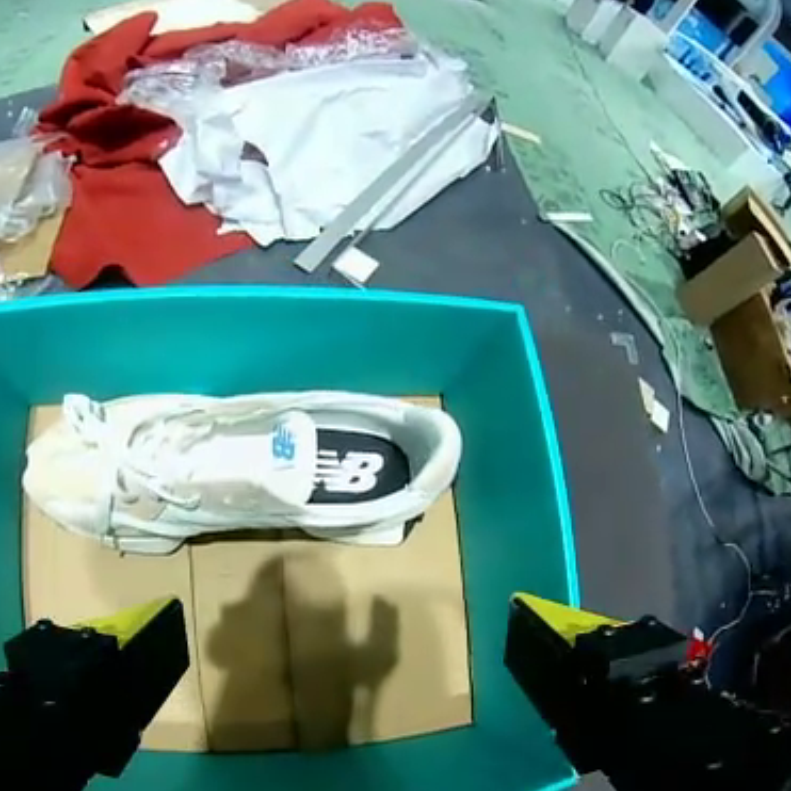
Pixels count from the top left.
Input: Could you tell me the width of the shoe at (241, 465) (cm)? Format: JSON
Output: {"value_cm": 7.6}
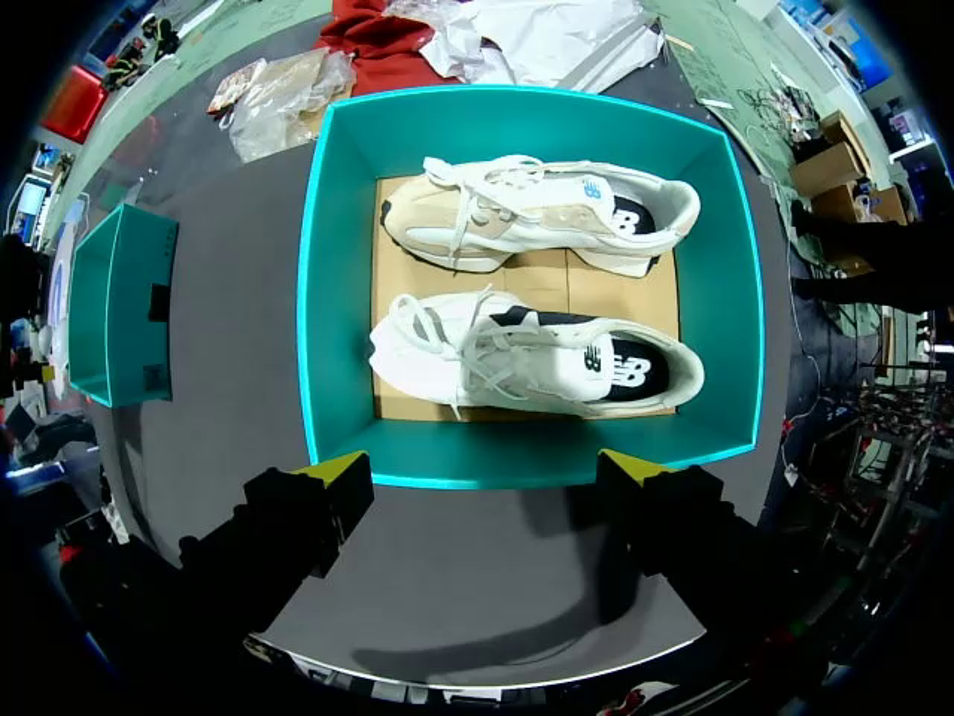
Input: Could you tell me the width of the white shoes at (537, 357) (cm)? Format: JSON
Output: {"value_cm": 8.2}
